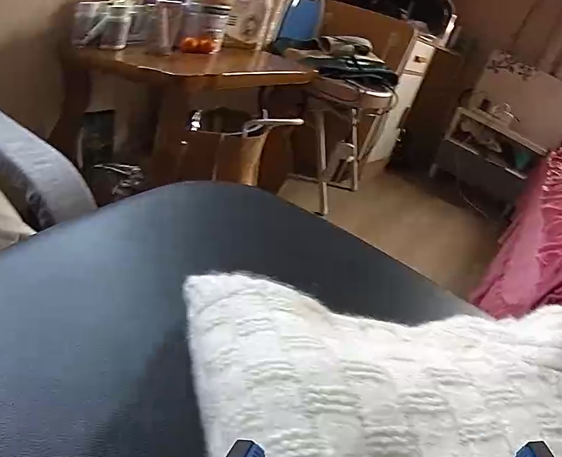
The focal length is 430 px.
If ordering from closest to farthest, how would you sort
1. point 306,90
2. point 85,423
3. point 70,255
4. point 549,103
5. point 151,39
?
1. point 85,423
2. point 70,255
3. point 151,39
4. point 306,90
5. point 549,103

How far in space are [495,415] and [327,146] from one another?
1.467 metres

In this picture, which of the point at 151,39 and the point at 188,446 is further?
the point at 151,39

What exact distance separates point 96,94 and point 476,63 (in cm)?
205.8

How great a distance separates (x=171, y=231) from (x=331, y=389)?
248mm

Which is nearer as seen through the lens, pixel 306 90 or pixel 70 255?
pixel 70 255

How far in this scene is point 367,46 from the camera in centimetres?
153.1

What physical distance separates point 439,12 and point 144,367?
7.258 feet

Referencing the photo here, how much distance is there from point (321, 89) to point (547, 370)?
1.329m

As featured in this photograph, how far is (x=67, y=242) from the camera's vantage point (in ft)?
1.109

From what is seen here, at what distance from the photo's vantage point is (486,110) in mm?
2197

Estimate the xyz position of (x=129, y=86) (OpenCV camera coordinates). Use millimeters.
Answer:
(-462, -433, 1186)

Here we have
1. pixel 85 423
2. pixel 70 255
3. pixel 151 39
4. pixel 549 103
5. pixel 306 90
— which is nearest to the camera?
pixel 85 423

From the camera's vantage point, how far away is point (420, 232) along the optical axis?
5.604 ft

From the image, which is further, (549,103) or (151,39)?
(549,103)

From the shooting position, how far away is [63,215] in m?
0.430

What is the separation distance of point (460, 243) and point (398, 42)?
3.017 ft

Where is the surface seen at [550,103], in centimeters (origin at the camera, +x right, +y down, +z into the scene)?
(142.8, -79.2, 202.6)

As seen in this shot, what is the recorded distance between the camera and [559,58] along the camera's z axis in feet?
6.463

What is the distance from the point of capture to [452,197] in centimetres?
215.8

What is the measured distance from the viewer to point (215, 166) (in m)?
1.041

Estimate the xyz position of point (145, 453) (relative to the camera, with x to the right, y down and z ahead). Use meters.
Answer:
(-0.077, 0.111, 0.198)

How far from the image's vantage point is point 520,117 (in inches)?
83.67
